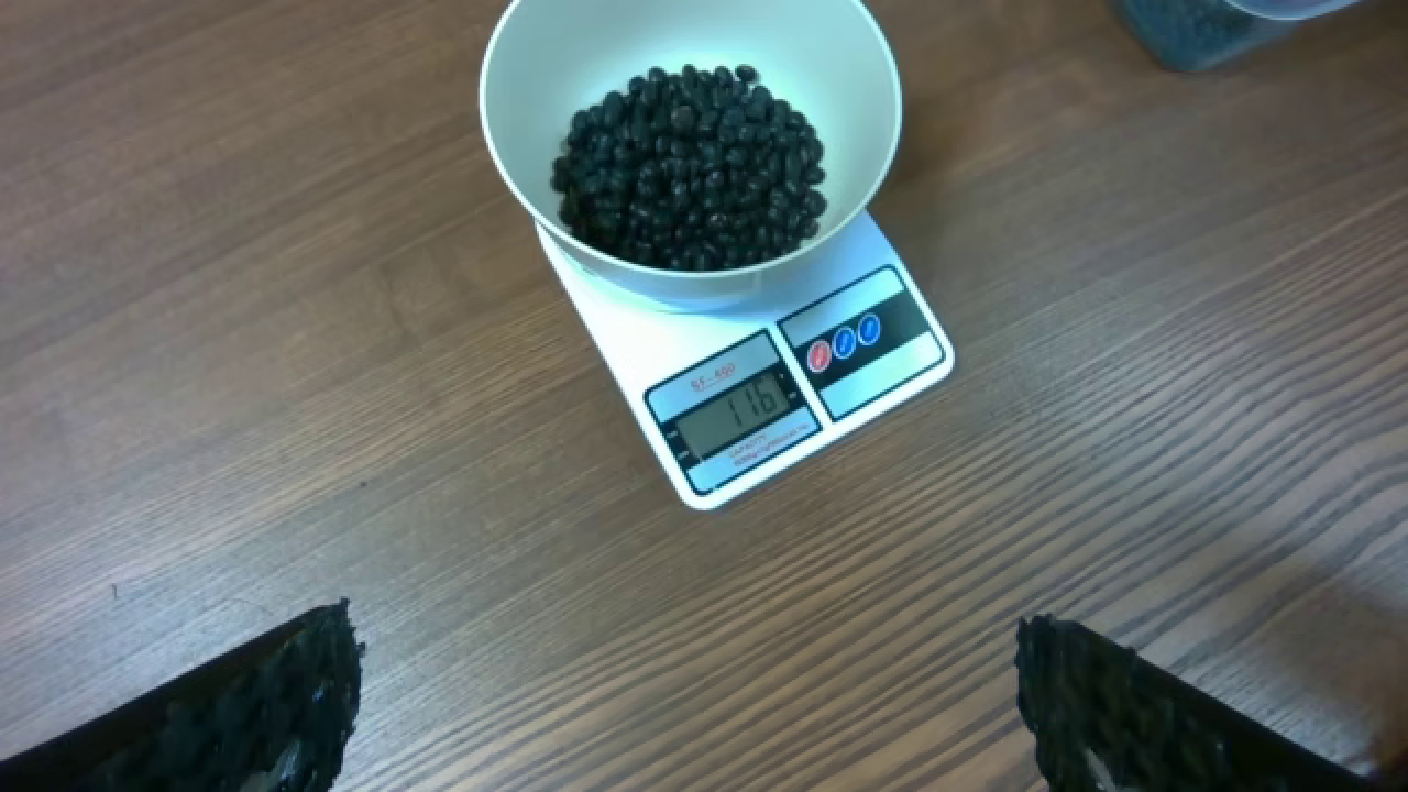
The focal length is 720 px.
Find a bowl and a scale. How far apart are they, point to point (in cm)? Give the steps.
Bowl: at (568, 45), depth ≈ 31.8 cm
Scale: at (755, 381), depth ≈ 33.5 cm
Difference in the image plane ≈ 17.3 cm
Depth difference = 33.5 - 31.8 = 1.7 cm
Straight-line distance = √(difference in the image plane² + depth difference²) = √(17.3² + 1.7²) = 17.4 cm
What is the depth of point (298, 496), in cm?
32.9
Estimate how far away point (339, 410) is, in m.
0.341
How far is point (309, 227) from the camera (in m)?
0.367
